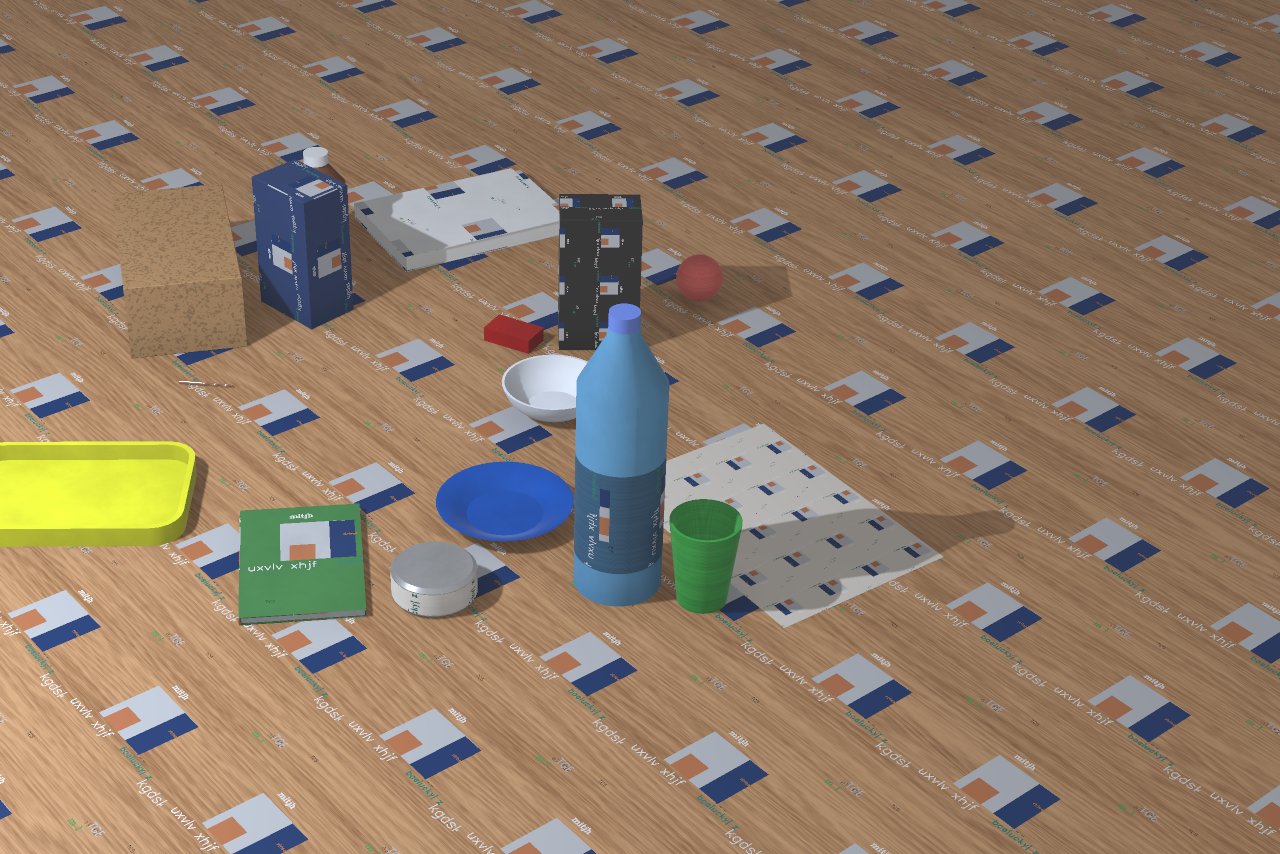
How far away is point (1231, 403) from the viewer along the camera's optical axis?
250.5 cm

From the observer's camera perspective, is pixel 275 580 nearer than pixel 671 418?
Yes

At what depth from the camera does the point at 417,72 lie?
3199 millimetres

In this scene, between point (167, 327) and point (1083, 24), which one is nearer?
point (167, 327)

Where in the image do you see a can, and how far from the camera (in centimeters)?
(434,579), 213.0 centimeters

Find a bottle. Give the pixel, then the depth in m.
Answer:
(620, 466), 2.068 m

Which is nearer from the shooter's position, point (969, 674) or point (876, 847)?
point (876, 847)

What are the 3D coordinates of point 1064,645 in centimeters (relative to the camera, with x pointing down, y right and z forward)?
(21.2, 41.3, 212.9)

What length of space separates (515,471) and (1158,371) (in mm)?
783

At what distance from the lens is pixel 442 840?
1881mm

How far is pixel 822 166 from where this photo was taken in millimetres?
2981

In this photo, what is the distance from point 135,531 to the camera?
221.0 centimetres

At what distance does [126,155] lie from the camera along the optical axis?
9.674 feet

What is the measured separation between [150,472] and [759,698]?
0.719m

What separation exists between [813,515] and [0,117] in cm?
139.9

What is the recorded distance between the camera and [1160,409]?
2490 millimetres

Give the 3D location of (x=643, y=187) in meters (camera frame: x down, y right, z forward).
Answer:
(-0.319, 0.005, 2.913)

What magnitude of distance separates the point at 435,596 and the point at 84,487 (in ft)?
1.432

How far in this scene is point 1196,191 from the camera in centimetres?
295.0
